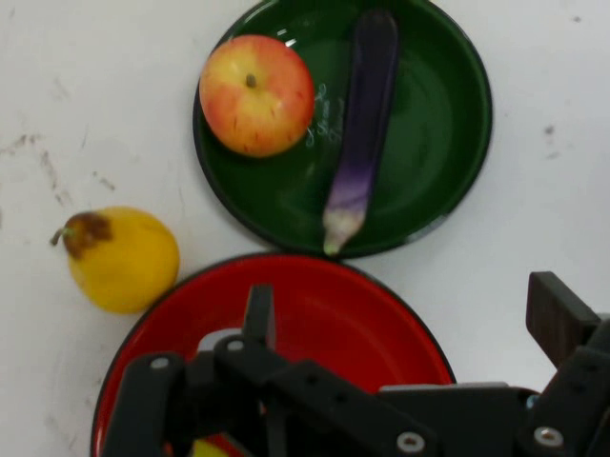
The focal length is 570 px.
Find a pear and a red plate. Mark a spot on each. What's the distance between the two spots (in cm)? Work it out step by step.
Pear: pixel (124, 260), depth ≈ 38.0 cm
Red plate: pixel (334, 308), depth ≈ 41.1 cm
Difference in the image plane ≈ 14.4 cm
Depth difference = 41.1 - 38.0 = 3.1 cm
Distance = √(difference in the image plane² + depth difference²) = √(14.4² + 3.1²) = 14.7 cm
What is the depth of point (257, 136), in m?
0.405
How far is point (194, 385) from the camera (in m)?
0.127
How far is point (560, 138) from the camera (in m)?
0.449
